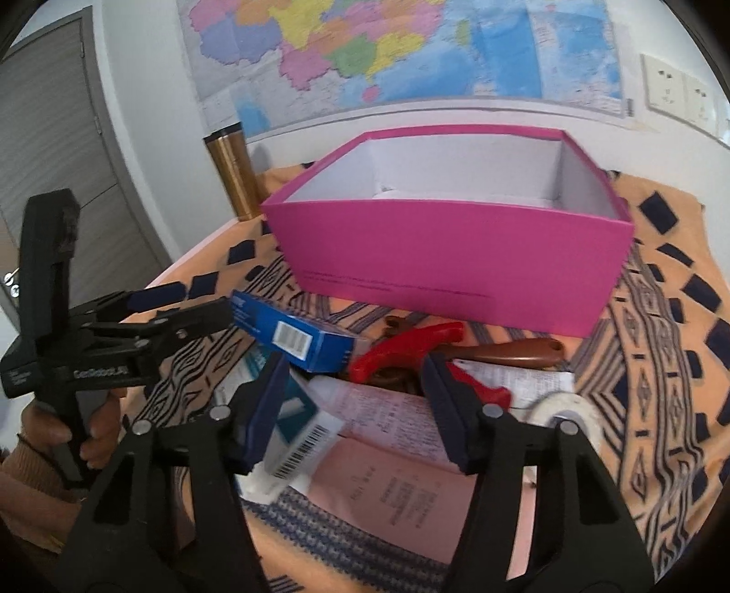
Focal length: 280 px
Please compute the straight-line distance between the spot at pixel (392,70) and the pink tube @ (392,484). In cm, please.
49.2 centimeters
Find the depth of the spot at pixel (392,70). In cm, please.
34.0 centimeters
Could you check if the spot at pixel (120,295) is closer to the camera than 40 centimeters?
yep
